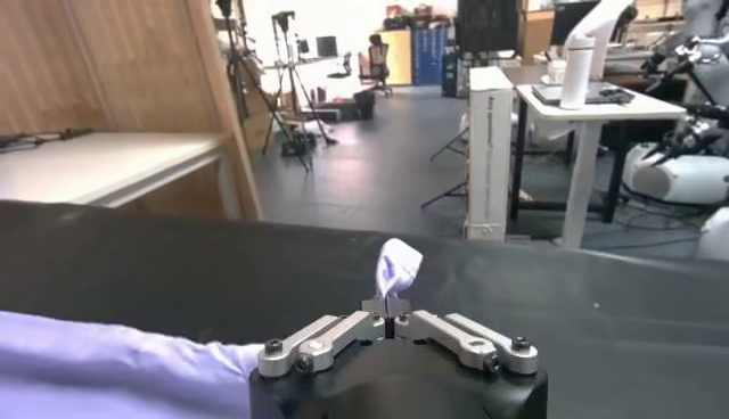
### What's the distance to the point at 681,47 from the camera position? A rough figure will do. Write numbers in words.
one hundred eighty-eight centimetres

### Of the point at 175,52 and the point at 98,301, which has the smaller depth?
the point at 98,301

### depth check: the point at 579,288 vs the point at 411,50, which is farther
the point at 411,50

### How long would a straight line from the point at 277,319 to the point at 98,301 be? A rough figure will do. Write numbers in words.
twenty-three centimetres

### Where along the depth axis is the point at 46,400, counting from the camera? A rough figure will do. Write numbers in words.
twenty-six centimetres

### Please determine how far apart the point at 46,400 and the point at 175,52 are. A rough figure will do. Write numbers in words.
one hundred forty-three centimetres

